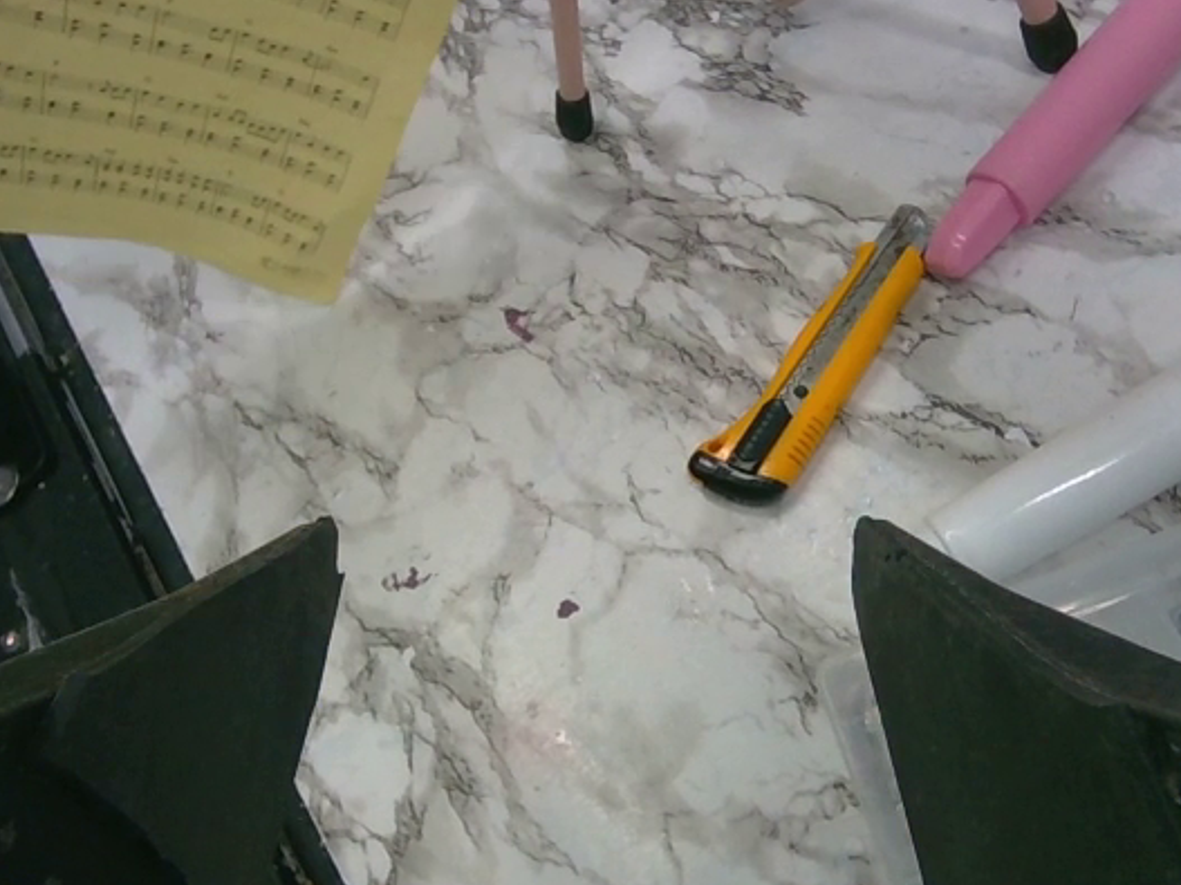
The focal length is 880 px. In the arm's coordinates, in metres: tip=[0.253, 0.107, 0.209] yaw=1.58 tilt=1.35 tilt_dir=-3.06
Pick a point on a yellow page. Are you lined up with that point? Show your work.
Yellow page: pixel (182, 68)
Where the gripper would land, going straight down: (796, 711)
Error right in the picture ≈ -0.200 m
Error up in the picture ≈ 0.244 m
Picture right, in the arm's axes = (cos(yaw), sin(yaw)) = (cos(1.58), sin(1.58)) = (-0.009, 1.000)
Picture up, in the arm's axes = (-sin(yaw), cos(yaw)) = (-1.000, -0.009)
Move = error right × picture right + error up × picture up = -0.200 × (-0.009, 1.000) + 0.244 × (-1.000, -0.009) = (-0.242, -0.202) m
Target = tip + move = (0.253, 0.107) + (-0.242, -0.202) = (0.011, -0.095) m
Distance to move = √((-0.242)² + (-0.202)²) = 0.315 m
Lined up (within 0.02 m)? 0.315 ≥ 0.02, so no
